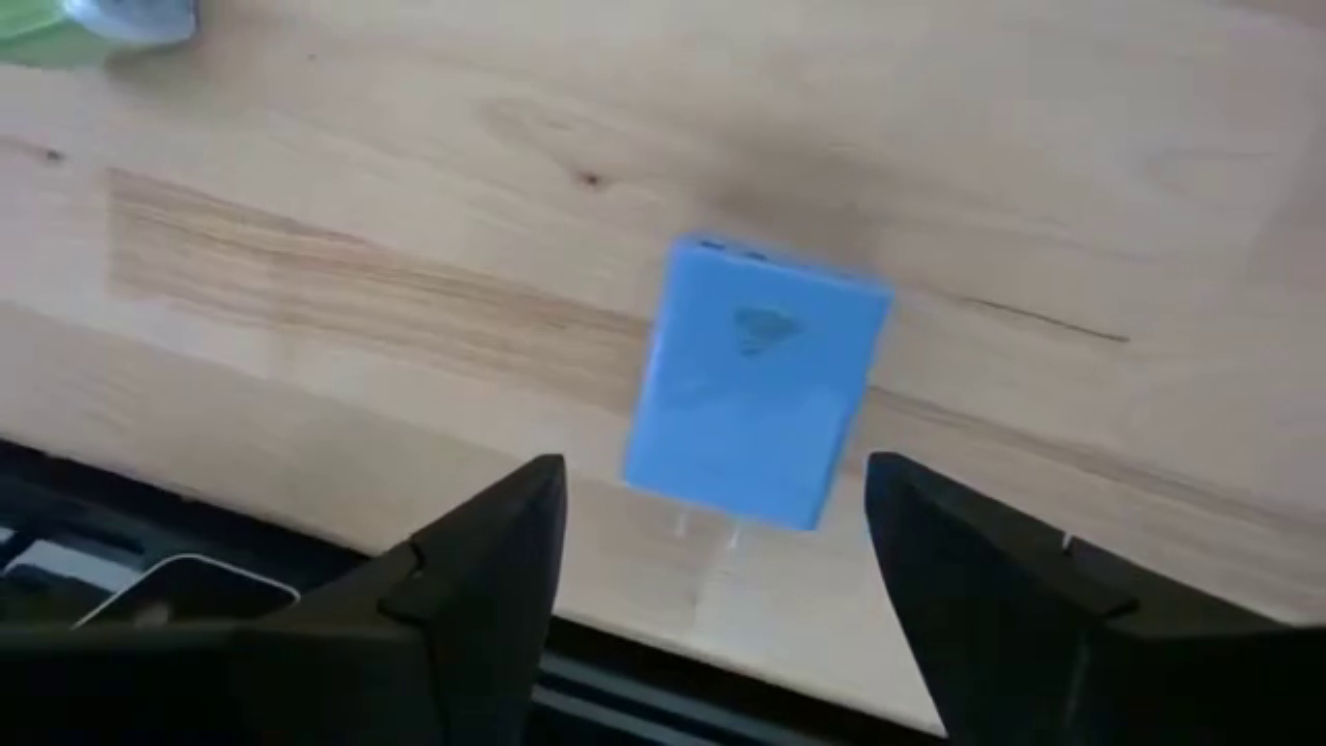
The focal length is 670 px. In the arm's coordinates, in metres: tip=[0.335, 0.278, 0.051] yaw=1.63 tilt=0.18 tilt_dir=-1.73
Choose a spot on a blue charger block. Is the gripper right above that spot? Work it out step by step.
Blue charger block: at (767, 328)
Spot straight below the gripper: (738, 414)
Error right in the image ≈ 0.005 m
Error up in the image ≈ 0.019 m
Image right, in the arm's axes = (cos(yaw), sin(yaw)) = (cos(1.63), sin(1.63)) = (-0.059, 0.998)
Image up, in the arm's axes = (-sin(yaw), cos(yaw)) = (-0.998, -0.059)
Move = error right × image right + error up × image up = 0.005 × (-0.059, 0.998) + 0.019 × (-0.998, -0.059) = (-0.019, 0.004) m
New position = tip + move = (0.335, 0.278) + (-0.019, 0.004) = (0.316, 0.282) m
Length of the move = √((-0.019)² + 0.004²) = 0.019 m
Lined up (within 0.02 m)? 0.019 < 0.02, so yes
